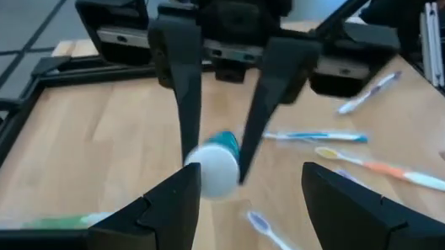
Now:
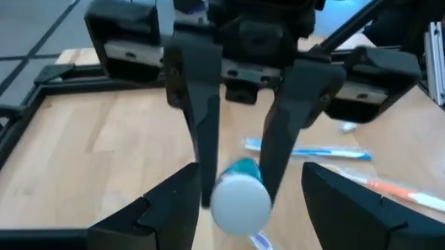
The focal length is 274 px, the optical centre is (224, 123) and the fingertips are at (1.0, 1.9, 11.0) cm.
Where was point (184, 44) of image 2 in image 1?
[166, 25]
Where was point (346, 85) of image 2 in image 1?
[327, 61]
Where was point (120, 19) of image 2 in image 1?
[108, 5]
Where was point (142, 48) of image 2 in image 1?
[132, 32]
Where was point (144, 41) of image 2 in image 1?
[134, 26]
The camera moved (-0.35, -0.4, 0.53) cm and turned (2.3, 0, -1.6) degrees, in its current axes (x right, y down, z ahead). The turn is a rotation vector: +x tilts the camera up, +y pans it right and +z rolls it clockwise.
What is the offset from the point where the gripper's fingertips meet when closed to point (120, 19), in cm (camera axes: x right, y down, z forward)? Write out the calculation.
In image 1: (108, 5)
Lens distortion: small
With the camera's turn undone = (108, 5) rotated by (-2.3, 0, 1.6) degrees = (113, 15)
Disparity in x = 113 − 120 = -7 px, too small to triangulate
Depth by eye ≈ 13.4 cm
Right of the camera = (x − centre x) × depth ÷ focal length = (120 − 224) × 13.4 ÷ 274 = -5.1 cm
Down from the camera = (y − centre y) × depth ÷ focal length = (19 − 123) × 13.4 ÷ 274 = -5.1 cm
Offset = (right, down, depth) − fingertips = (-5.1, -5.1, 13.4) − (1.0, 1.9, 11.0) = (-6.1, -7.0, 2.4) cm
Would closing now pinch that exact spot? no
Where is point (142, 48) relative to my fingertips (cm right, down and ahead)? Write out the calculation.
In image 1: (132, 32)
Lens distortion: small
With the camera's turn undone = (132, 32) rotated by (-2.3, 0, 1.6) degrees = (136, 42)
Disparity in x = 136 − 142 = -6 px, too small to triangulate
Depth by eye ≈ 15.3 cm
Right of the camera = (x − centre x) × depth ÷ focal length = (142 − 224) × 15.3 ÷ 274 = -4.6 cm
Down from the camera = (y − centre y) × depth ÷ focal length = (48 − 123) × 15.3 ÷ 274 = -4.2 cm
Offset = (right, down, depth) − fingertips = (-4.6, -4.2, 15.3) − (1.0, 1.9, 11.0) = (-5.6, -6.1, 4.3) cm
Would closing now pinch that exact spot? no
